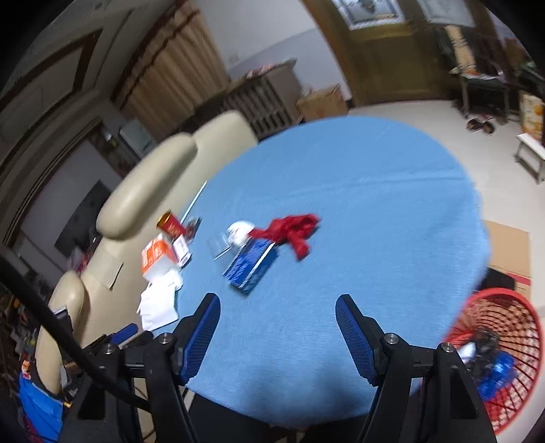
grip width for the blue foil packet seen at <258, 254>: 5.6 centimetres
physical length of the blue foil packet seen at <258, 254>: 9.3 centimetres
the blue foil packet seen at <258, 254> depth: 33.6 centimetres
